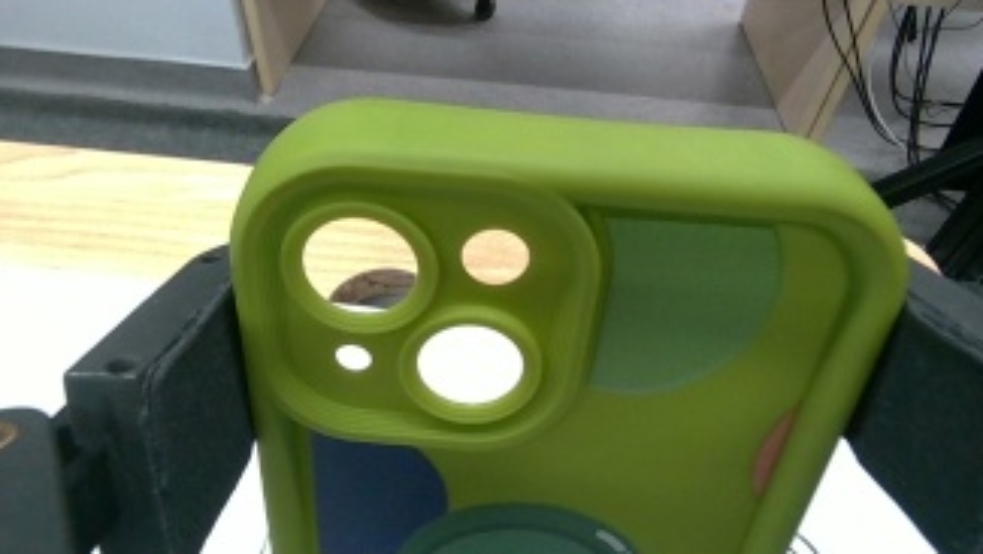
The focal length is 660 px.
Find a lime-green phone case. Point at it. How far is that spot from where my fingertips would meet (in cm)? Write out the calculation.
Where the fingertips would meet: at (534, 267), depth ≈ 11.2 cm
Lime-green phone case: at (609, 464), depth ≈ 8.7 cm
Ahead = object depth - fingertip depth = 8.7 - 11.2 = -2.5 cm
Right of the fingertips ≈ 0.8 cm
Down from the fingertips ≈ 2.5 cm
Straight-line distance = √(ahead² + right² + down²) = √((-2.5)² + 0.8² + 2.5²) = 3.6 cm
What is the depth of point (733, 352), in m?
0.079
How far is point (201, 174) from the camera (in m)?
0.328
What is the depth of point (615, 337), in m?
0.078
